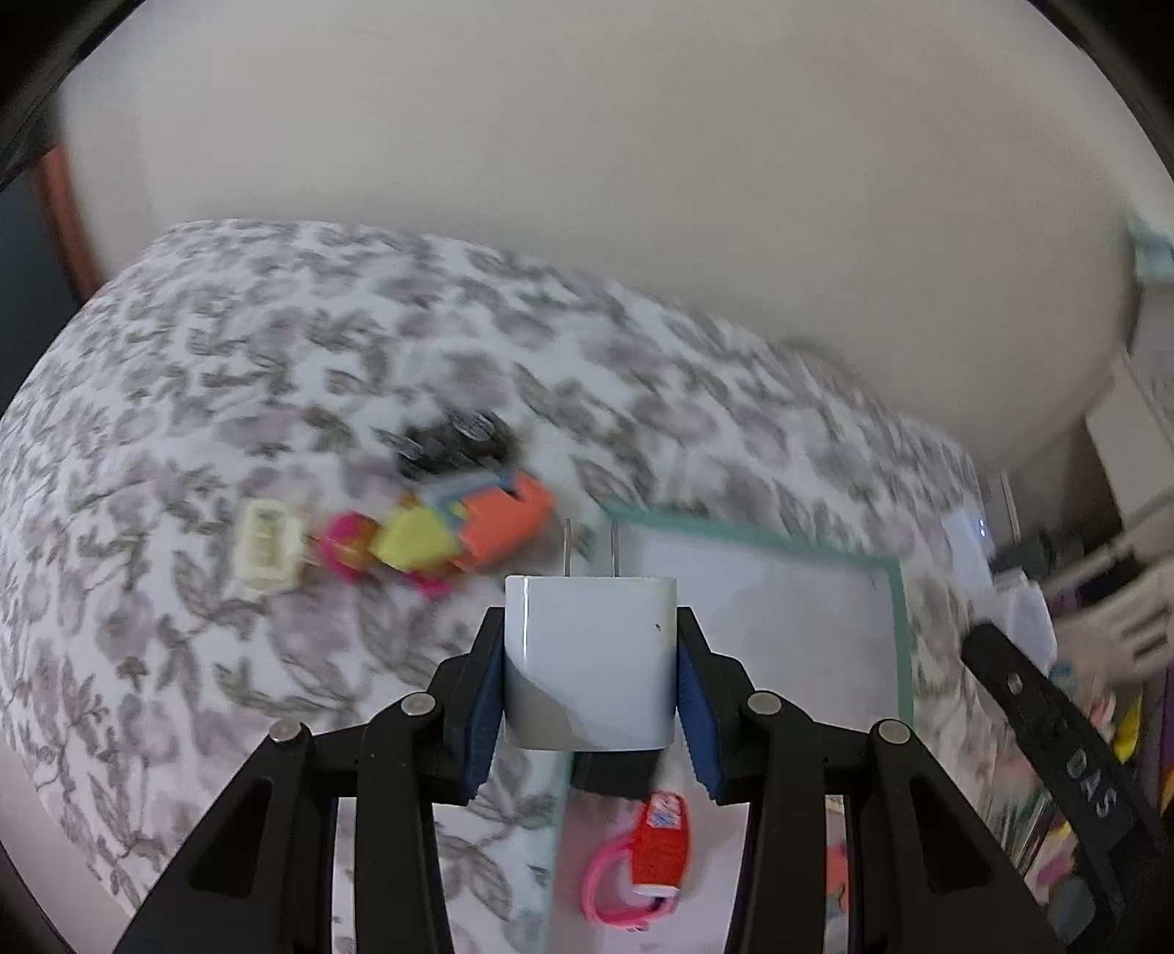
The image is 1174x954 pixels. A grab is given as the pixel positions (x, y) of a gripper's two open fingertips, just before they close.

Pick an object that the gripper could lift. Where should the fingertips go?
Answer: [[431, 480], [502, 605]]

